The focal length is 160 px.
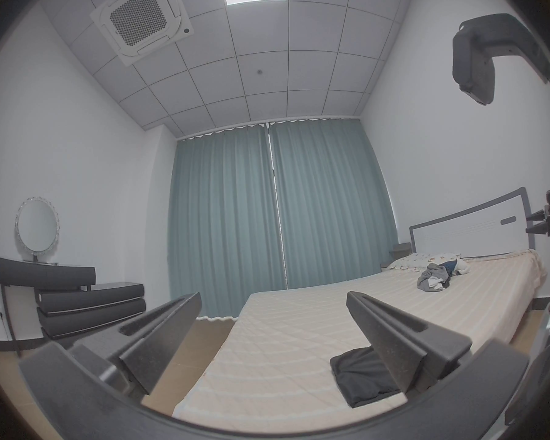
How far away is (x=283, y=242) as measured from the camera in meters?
2.013

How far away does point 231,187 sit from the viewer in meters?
2.192

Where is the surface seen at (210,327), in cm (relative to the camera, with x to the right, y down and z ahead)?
(-76.5, 128.4, 158.3)

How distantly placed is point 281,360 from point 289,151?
7.914ft

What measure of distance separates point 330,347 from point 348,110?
3105mm

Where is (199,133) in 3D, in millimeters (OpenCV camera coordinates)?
(-1320, -1524, 2408)

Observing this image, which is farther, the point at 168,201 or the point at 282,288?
the point at 168,201

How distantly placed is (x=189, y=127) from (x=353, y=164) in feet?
8.985

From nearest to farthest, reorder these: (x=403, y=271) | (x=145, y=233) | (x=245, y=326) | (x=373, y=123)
(x=245, y=326)
(x=403, y=271)
(x=145, y=233)
(x=373, y=123)

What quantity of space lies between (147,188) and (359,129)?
341.9 cm

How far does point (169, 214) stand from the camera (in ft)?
6.979

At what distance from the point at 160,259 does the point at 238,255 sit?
1.085m

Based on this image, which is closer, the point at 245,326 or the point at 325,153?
the point at 245,326

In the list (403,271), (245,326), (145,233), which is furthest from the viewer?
(145,233)

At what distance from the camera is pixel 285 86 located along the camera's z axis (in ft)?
5.807

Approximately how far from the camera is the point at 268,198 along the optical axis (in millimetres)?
2139

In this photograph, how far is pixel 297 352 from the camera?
47.9cm

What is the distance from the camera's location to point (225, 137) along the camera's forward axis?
2.393m

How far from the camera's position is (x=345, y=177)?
2.166 metres

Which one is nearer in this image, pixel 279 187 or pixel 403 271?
pixel 403 271

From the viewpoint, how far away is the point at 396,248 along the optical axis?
6.228 feet

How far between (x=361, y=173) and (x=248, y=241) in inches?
76.37

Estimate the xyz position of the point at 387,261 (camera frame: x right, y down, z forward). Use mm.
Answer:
(1572, 580, 1916)
